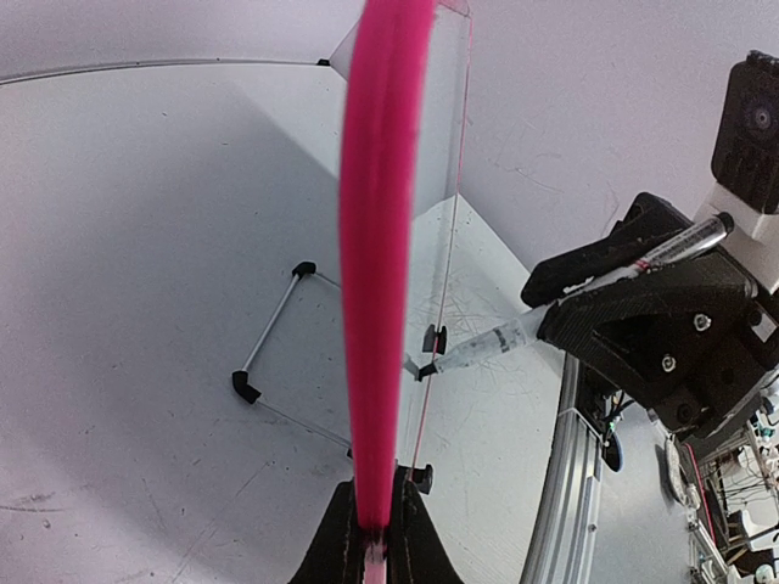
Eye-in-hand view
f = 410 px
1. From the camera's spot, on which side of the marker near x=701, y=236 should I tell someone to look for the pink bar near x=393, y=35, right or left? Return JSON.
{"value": "left"}
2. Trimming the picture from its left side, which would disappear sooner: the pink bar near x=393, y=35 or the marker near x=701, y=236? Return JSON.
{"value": "the pink bar"}
